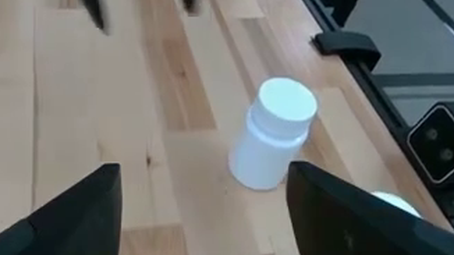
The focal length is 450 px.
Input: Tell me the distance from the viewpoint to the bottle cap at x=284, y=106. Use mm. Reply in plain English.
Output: Looking through the camera, the bottle cap at x=284, y=106 is about 262 mm away.
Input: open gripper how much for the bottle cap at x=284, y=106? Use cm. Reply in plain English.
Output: For the bottle cap at x=284, y=106, the width is 3.4 cm.
